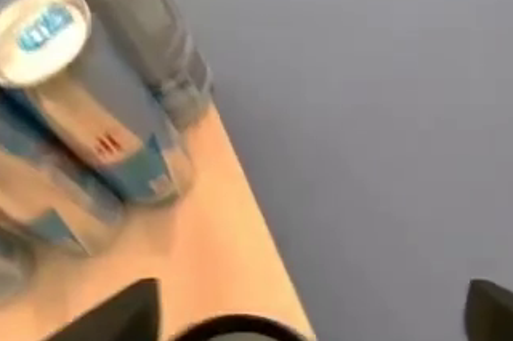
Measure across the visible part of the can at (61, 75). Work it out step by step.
True size ≈ 12.9 cm
Edge pixels: (9, 1), (152, 202)
Size in the image = √((152 − 9)² + (202 − 1)²) = 247 px
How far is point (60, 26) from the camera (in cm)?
21.7
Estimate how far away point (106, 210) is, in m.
0.308
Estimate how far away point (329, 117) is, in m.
0.377
